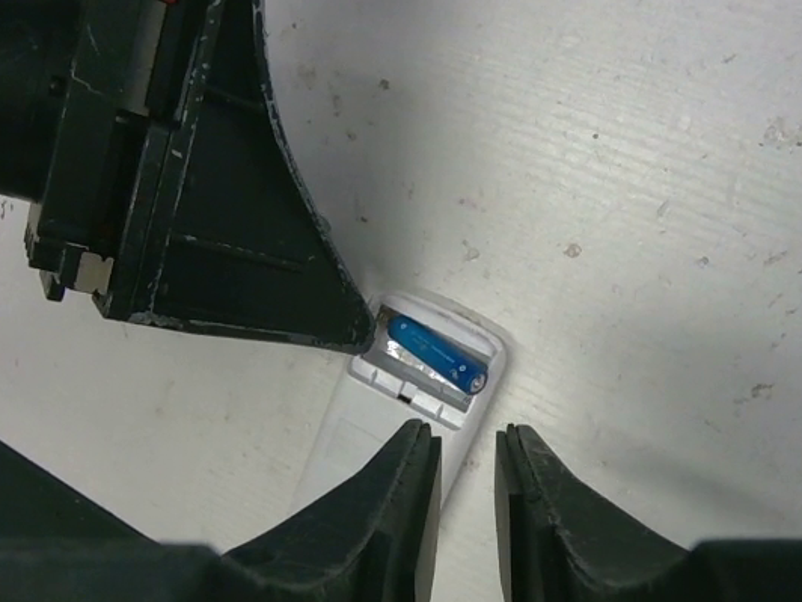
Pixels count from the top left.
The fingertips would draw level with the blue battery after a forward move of 2.4 inches.
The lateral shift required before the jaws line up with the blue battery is 0.3 inches left.
